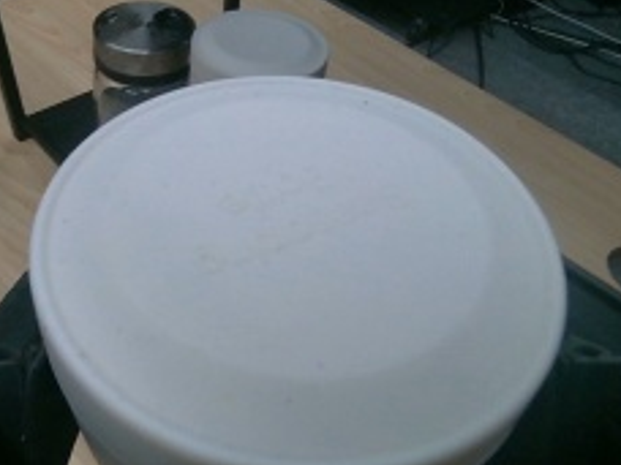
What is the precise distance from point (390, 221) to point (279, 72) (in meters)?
0.175

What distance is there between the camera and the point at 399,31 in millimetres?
2176

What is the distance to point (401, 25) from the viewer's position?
2185 mm

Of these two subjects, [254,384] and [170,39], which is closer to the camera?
[254,384]

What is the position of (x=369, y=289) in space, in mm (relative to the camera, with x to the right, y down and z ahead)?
(6, 6, 67)

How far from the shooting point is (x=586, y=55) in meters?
2.285

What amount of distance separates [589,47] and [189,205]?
8.230ft

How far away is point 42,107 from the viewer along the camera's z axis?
44.0 centimetres

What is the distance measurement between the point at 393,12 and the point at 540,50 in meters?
0.533

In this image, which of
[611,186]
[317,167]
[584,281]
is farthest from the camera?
[611,186]

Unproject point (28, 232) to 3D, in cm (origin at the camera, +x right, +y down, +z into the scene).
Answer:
(-17.8, 0.0, 35.2)

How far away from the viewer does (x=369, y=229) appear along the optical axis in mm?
73

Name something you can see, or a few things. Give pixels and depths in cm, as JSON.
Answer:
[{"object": "white lid", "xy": [292, 292], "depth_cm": 6.5}]

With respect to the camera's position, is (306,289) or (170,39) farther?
(170,39)

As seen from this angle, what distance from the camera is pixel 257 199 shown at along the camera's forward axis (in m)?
0.073

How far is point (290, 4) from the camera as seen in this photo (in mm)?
610

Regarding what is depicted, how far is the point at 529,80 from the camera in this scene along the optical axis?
2115 millimetres

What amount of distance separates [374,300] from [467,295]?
0.011 m
